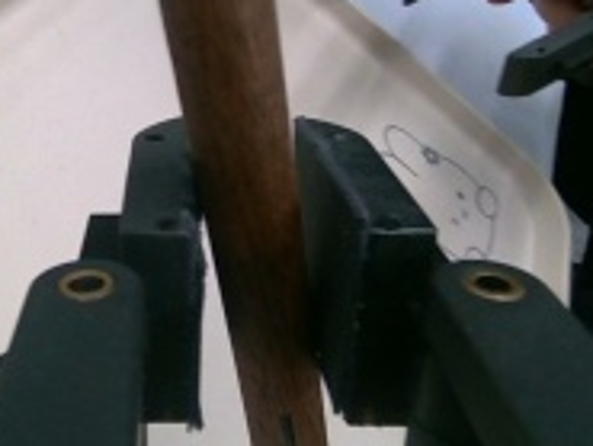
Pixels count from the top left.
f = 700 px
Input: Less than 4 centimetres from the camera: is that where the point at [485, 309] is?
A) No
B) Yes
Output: A
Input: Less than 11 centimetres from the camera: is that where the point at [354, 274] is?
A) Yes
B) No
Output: A
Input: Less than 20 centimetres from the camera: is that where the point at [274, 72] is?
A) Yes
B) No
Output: A
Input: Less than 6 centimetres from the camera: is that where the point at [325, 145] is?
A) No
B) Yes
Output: A
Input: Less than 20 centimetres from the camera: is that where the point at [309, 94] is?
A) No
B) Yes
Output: A
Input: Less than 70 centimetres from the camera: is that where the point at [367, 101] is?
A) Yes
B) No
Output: A
